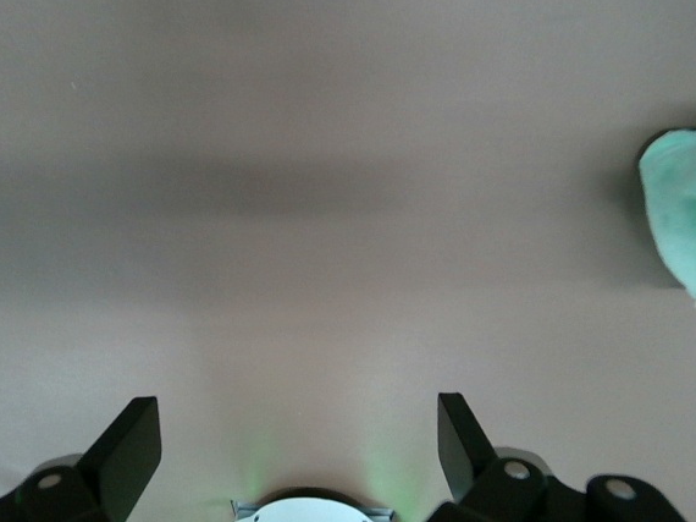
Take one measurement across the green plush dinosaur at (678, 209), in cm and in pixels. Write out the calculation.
Actual size ~ 8.7 cm
Opposite edges: (678, 130), (678, 280)
Size in pixels = 280 - 130 = 150 px
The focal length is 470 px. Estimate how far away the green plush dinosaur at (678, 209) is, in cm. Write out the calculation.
Depth = focal length * actual size / size in pixels = 470 * 8.7 / 150 = 27.3 cm
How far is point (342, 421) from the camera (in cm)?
44.7
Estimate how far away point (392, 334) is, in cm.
38.2
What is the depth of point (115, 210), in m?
0.33
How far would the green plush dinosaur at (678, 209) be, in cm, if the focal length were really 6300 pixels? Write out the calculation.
Depth = focal length * actual size / size in pixels = 6300 * 8.7 / 150 = 365.4 cm
